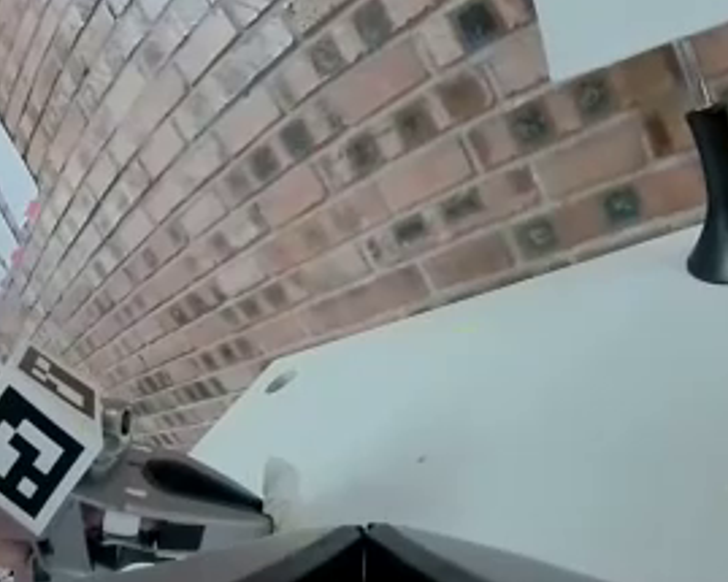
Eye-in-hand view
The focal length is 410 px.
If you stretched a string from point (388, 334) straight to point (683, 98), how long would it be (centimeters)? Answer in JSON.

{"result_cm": 44.5}

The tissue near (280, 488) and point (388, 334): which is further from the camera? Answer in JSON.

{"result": "point (388, 334)"}

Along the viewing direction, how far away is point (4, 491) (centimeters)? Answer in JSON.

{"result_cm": 15.0}

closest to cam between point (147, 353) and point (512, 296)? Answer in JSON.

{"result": "point (512, 296)"}

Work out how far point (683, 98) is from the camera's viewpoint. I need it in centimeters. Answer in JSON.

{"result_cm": 33.2}

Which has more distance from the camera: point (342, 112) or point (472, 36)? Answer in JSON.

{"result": "point (342, 112)"}

